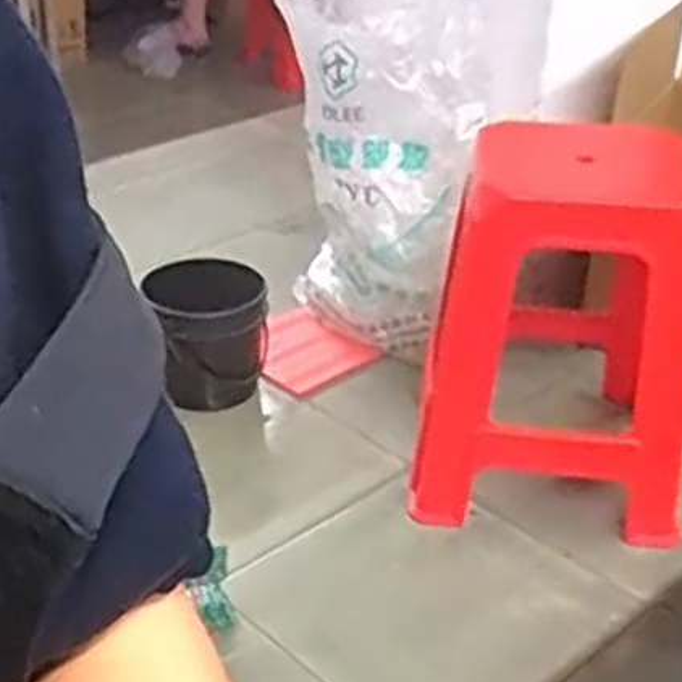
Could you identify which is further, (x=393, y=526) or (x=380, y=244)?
(x=380, y=244)

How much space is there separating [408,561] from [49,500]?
134.1 cm

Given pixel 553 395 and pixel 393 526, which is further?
pixel 553 395

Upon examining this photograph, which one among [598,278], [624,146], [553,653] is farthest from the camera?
[598,278]

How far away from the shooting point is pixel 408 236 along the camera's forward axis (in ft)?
5.65

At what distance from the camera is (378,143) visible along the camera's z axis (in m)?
1.73

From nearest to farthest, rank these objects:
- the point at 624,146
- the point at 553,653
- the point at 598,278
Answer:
the point at 553,653, the point at 624,146, the point at 598,278

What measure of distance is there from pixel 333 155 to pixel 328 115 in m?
0.07

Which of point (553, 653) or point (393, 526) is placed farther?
point (393, 526)

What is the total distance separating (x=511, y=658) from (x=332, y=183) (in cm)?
82.6

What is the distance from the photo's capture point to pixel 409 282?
1738mm

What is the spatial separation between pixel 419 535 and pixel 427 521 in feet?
0.08

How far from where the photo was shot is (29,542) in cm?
22.5

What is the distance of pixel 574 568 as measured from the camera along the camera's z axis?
1460 mm

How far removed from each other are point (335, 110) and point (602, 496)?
0.71 m

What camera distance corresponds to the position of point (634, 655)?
1321mm

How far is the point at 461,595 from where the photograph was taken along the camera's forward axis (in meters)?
1.44

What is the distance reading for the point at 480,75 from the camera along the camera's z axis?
1693mm

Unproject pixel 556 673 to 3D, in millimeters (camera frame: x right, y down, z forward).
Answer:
(253, 391, 1313)

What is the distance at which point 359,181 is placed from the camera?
176.8 centimetres

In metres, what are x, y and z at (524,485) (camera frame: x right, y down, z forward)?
(0.255, 0.203, 1.572)

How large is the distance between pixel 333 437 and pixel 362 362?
0.16 m

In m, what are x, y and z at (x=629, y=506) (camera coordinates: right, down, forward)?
(0.381, 0.221, 1.501)
